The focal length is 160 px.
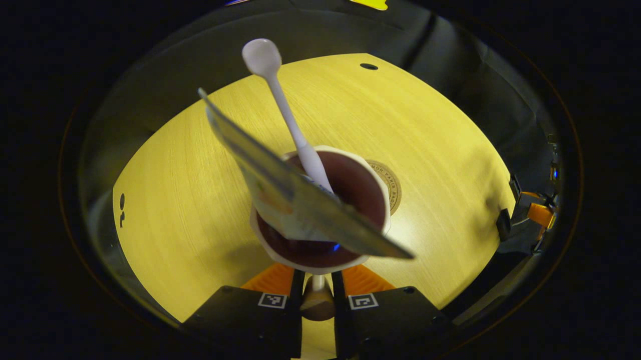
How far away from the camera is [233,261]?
0.569 feet

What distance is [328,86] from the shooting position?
11.06 inches

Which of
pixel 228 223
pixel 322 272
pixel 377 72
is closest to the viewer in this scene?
pixel 322 272

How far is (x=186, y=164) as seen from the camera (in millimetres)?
215

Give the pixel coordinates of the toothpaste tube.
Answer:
(296,205)

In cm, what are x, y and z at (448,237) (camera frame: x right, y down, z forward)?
(21.8, 10.1, 19.0)

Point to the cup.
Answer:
(357, 193)

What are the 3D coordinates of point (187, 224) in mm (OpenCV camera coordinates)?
(-212, 73, 184)

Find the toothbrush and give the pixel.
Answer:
[285, 112]

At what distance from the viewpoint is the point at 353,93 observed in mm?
276

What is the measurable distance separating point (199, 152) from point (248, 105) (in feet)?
0.459

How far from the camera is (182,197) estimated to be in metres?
0.197

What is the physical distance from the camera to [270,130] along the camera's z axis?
9.40 inches

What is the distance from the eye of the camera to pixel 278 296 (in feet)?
0.216

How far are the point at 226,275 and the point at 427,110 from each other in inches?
20.65

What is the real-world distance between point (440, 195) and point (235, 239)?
32.2 centimetres

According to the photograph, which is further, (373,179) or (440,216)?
(440,216)

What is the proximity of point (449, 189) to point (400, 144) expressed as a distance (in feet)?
0.418

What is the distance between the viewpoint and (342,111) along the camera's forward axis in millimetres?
257

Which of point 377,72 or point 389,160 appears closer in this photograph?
point 389,160

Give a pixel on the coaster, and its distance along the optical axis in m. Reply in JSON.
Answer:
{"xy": [391, 185], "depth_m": 0.215}
